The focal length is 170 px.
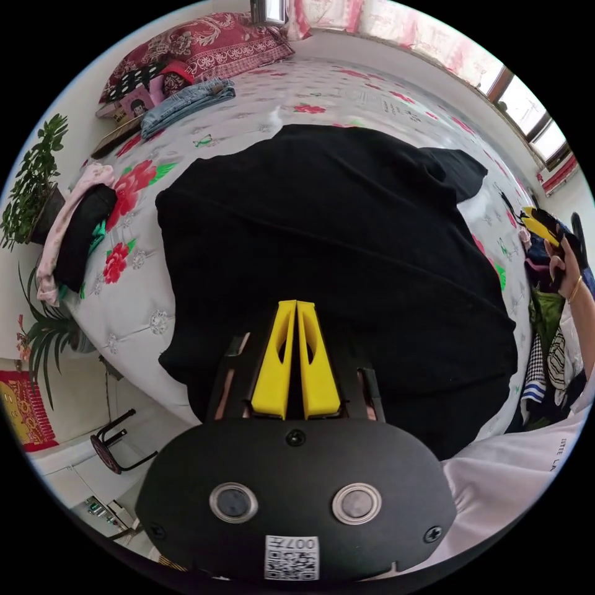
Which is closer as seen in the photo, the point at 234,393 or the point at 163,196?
the point at 234,393

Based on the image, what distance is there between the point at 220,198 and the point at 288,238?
0.112 m

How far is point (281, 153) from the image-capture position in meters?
0.215

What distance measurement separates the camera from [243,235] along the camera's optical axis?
0.183 meters

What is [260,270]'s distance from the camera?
0.178 metres

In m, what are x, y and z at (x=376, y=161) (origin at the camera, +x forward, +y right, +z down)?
(0.221, 0.130, -0.239)

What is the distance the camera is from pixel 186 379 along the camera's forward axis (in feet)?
0.484

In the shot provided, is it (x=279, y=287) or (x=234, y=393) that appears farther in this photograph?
(x=279, y=287)

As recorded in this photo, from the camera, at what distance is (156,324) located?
0.576ft

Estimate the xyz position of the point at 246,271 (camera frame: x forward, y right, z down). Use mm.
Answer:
(175, -56, -32)

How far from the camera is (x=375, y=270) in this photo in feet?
0.618

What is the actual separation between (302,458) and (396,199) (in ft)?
0.972

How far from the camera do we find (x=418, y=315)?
7.11 inches

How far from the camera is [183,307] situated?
0.550 ft

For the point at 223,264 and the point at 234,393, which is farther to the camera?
the point at 223,264

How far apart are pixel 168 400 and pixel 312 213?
301 millimetres

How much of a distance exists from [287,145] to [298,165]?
2.35 inches

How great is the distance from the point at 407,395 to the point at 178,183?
0.440 metres

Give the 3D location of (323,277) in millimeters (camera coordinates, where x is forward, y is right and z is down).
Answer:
(183, 25, -27)

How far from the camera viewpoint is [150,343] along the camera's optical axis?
17.0 cm

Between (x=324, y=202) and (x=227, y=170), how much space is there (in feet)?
0.529
